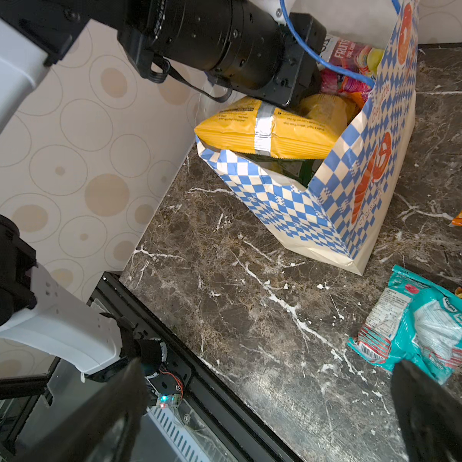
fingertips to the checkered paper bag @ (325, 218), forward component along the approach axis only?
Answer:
6.3 in.
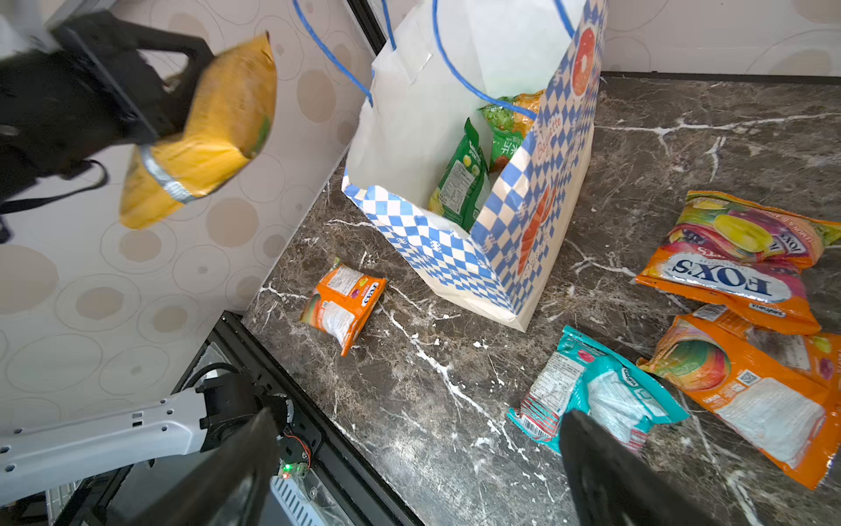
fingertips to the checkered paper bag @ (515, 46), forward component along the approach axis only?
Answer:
14.9 in.
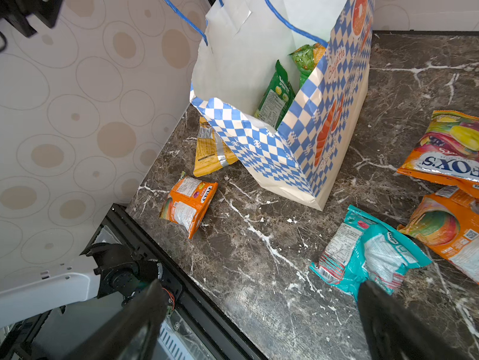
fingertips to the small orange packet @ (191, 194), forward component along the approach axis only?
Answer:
14.5 in.
